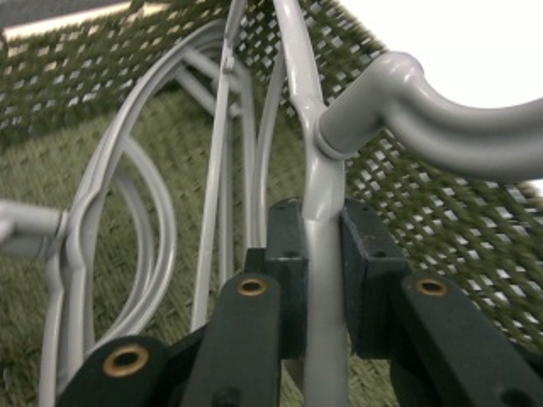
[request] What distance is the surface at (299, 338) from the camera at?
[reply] 7.8 centimetres
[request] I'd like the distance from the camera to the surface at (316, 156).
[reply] 10.7 centimetres
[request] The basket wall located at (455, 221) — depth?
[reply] 21.1 centimetres
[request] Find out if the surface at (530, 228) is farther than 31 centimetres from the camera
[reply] nope
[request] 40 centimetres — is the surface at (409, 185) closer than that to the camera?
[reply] yep
